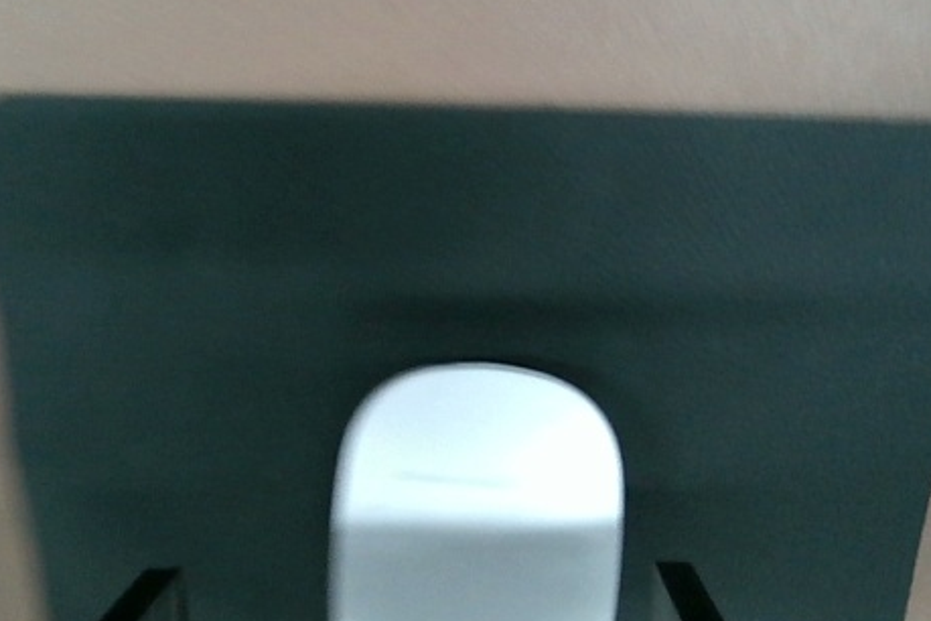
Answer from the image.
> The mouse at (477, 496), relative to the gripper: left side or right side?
Right.
